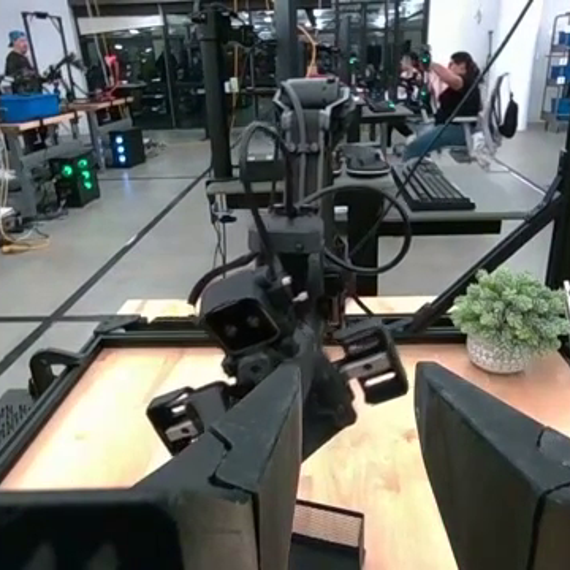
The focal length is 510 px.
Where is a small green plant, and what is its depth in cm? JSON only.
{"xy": [507, 311], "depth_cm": 67.5}
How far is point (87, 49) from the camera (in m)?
5.022
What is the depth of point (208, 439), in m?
0.069
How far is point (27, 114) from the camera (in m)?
4.065
